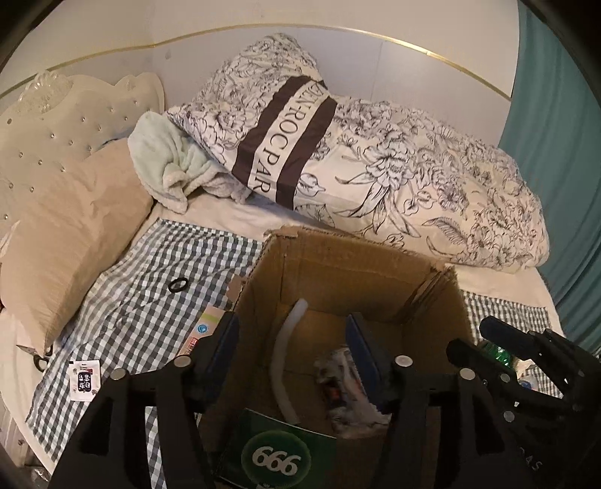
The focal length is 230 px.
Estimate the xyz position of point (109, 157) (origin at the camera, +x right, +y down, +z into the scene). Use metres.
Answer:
(-0.464, -0.255, 0.410)

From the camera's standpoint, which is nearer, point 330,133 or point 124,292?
point 124,292

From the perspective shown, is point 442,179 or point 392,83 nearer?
point 442,179

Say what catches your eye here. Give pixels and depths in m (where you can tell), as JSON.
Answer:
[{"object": "black ring", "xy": [177, 284]}, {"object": "cream tufted headboard", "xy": [49, 124]}, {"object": "beige pillow", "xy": [75, 233]}, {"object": "bed", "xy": [233, 216], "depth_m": 0.510}, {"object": "printed flat carton", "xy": [204, 331]}, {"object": "white bent plastic tube", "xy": [282, 361], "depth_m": 0.276}]

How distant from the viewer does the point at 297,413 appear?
0.770ft

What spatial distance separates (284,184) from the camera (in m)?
0.404

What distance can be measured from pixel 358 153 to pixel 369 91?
0.760 metres

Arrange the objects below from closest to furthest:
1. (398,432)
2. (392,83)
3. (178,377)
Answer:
(398,432) → (178,377) → (392,83)

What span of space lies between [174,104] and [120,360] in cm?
148.1

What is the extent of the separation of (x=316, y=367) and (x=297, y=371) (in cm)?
2.5

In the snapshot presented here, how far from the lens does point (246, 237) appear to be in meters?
0.461

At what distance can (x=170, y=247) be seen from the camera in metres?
0.403

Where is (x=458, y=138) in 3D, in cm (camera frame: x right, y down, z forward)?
(51.6, -36.9, 50.3)

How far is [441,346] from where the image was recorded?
20.9 cm

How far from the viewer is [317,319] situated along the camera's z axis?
1.095 feet

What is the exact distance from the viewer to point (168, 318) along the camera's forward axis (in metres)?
0.307

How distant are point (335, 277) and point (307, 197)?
18.4 cm

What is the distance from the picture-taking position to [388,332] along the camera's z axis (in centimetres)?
32.1
